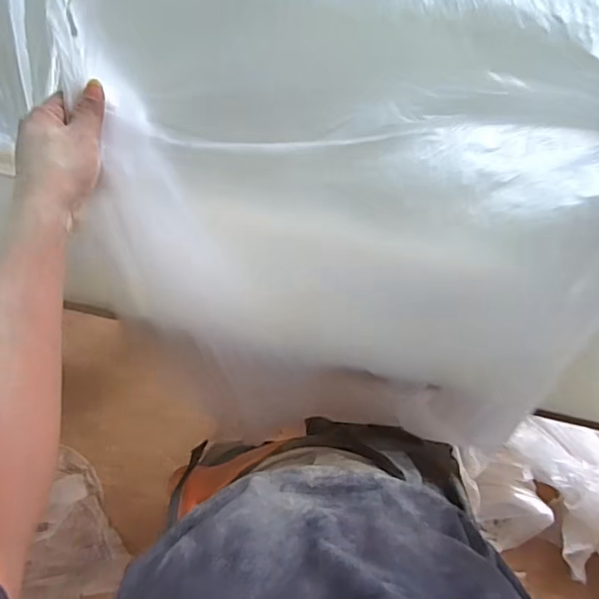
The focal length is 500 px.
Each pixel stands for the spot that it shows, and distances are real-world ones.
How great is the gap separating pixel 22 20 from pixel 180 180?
0.987ft

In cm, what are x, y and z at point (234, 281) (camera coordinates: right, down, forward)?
(-5.9, -1.8, 44.9)

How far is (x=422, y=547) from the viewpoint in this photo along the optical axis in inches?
15.17

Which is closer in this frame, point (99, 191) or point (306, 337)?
point (99, 191)

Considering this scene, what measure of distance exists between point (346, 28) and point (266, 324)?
0.842 ft

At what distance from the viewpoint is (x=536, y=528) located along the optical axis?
4.466ft

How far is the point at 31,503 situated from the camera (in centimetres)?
34.3

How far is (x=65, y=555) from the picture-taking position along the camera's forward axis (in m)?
1.285

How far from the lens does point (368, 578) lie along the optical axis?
311mm

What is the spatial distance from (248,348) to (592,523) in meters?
1.366

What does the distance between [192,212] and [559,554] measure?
143.0cm

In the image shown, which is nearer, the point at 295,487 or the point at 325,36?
the point at 325,36

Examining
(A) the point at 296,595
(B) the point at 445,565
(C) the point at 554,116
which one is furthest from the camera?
(C) the point at 554,116

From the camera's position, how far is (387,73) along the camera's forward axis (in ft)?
1.256

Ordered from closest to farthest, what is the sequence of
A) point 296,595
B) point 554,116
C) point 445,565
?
1. point 296,595
2. point 445,565
3. point 554,116

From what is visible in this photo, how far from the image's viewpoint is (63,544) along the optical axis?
1.286 m

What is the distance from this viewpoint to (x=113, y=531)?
1359 millimetres

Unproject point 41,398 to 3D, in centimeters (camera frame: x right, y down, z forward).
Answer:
(-18.3, 6.8, 35.9)

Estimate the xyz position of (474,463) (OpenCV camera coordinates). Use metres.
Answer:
(0.435, 0.404, 1.293)

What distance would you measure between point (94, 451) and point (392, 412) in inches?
42.55

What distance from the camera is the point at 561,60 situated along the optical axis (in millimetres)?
385

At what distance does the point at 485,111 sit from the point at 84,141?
12.49 inches

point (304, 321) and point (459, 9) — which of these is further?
point (304, 321)
